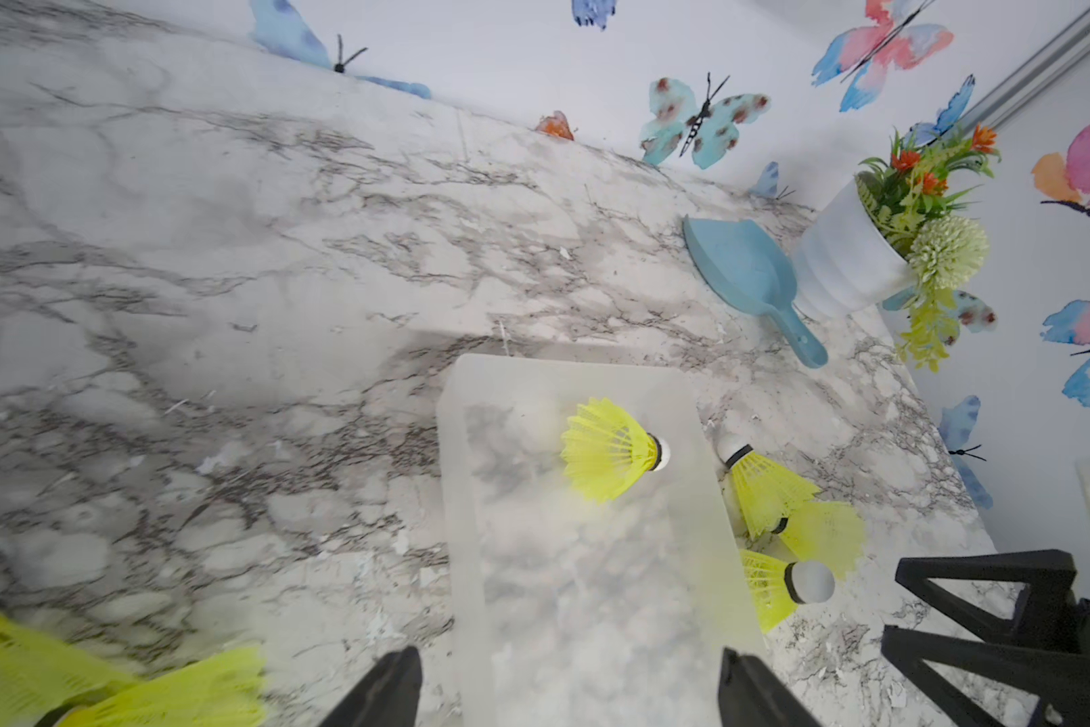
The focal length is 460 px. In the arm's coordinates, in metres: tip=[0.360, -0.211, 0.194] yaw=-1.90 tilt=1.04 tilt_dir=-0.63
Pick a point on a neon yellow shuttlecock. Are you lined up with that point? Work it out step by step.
Neon yellow shuttlecock: at (611, 452)
Where the gripper would land if lowered vertically: (412, 678)
Error right in the image ≈ 0.099 m
Error up in the image ≈ 0.119 m
Image right, in the arm's axes = (cos(yaw), sin(yaw)) = (cos(-1.90), sin(-1.90)) = (-0.323, -0.946)
Image up, in the arm's axes = (-sin(yaw), cos(yaw)) = (0.946, -0.323)
Move = error right * image right + error up * image up = 0.099 * (-0.323, -0.946) + 0.119 * (0.946, -0.323) = (0.081, -0.132) m
Target = tip + move = (0.360, -0.211) + (0.081, -0.132) = (0.441, -0.343) m
Length of the move = sqrt(0.081^2 + (-0.132)^2) = 0.155 m
Lined up (within 0.02 m)? 0.155 >= 0.02, so no
